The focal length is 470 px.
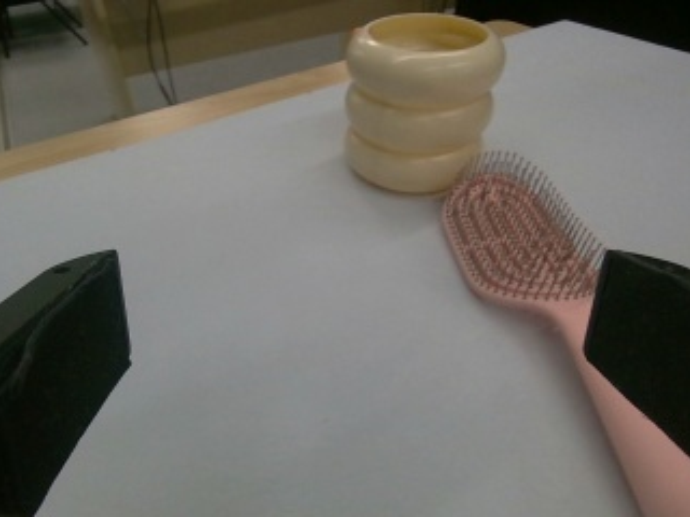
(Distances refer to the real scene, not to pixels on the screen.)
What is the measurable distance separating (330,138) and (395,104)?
114mm

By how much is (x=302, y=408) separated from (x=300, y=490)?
37mm

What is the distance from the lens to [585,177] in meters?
0.365

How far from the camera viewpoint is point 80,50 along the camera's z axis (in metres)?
2.610

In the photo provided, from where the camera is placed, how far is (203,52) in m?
1.481

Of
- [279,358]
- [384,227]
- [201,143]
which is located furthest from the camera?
[201,143]

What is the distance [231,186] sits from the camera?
1.160ft

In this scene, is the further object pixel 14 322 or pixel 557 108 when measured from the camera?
pixel 557 108

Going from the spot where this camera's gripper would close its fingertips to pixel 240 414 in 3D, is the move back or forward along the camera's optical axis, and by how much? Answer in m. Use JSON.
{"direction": "forward", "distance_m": 0.104}

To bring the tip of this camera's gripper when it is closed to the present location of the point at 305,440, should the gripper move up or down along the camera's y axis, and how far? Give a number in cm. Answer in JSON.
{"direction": "down", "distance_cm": 7.9}

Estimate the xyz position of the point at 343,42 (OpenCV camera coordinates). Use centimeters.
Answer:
(-0.6, -77.3, 166.9)

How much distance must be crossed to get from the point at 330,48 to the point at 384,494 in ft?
5.581

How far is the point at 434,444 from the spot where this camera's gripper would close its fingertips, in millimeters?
131

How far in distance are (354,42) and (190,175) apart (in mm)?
159

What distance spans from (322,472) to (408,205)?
0.197 meters

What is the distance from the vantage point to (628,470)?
194 millimetres

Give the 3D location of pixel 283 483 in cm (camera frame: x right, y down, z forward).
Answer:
(-2.6, 9.4, 19.4)

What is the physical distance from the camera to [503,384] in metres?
0.232

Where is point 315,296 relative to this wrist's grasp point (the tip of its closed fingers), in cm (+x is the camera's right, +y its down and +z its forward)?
(-1.8, 2.0, 16.0)

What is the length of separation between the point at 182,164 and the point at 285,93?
18.8cm

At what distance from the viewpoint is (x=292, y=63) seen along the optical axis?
1.635 m

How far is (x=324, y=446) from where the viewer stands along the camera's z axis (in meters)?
0.206

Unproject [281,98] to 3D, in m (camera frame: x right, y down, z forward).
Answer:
(-0.070, -0.176, 0.510)

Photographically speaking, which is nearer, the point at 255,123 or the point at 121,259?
the point at 121,259

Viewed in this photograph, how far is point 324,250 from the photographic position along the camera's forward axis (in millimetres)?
300

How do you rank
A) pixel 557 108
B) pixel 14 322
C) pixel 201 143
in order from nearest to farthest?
1. pixel 14 322
2. pixel 201 143
3. pixel 557 108

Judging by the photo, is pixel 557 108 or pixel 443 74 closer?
pixel 443 74
